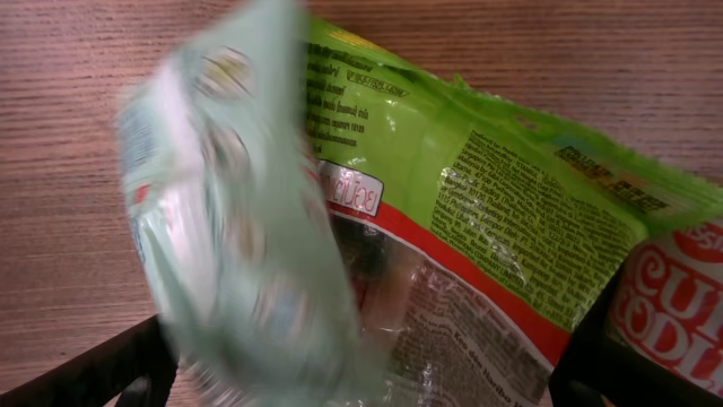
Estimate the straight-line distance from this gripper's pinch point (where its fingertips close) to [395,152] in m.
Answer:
0.051

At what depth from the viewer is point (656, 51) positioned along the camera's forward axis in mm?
144

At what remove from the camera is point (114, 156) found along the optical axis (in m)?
0.144

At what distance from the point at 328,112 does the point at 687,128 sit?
0.152 meters

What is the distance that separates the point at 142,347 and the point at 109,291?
0.095 meters

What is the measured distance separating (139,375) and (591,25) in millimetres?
185

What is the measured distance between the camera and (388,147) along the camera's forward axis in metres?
0.105

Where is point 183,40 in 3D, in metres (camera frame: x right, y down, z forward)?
(-0.067, -0.061, 0.136)

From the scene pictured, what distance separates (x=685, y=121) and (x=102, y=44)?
23.2 centimetres

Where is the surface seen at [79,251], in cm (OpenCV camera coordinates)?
(-11.8, 2.0, 15.1)

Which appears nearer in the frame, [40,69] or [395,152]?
[395,152]

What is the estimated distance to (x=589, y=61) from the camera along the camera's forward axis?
5.64 inches

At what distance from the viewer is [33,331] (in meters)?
0.158

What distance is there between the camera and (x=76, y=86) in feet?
0.452

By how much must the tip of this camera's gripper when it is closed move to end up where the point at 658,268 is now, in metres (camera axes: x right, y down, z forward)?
(0.101, -0.012, 0.028)

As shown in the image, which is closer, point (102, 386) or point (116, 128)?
point (102, 386)

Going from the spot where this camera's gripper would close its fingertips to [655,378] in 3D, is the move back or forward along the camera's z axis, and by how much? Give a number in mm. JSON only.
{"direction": "back", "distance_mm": 32}

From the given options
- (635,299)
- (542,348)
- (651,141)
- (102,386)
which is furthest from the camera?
(651,141)

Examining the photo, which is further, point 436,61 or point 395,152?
point 436,61

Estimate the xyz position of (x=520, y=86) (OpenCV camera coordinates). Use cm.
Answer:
(6.2, -4.7, 14.4)

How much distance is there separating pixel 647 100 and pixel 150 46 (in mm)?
196

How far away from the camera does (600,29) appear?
14.1cm

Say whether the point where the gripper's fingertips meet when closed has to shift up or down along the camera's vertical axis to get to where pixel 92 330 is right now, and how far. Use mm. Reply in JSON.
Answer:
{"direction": "down", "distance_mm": 21}

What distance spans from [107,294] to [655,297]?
211 millimetres

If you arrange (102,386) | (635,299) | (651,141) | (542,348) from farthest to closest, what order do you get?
(651,141) → (635,299) → (542,348) → (102,386)

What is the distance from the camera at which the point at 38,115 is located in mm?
139

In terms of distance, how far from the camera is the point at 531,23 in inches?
5.48
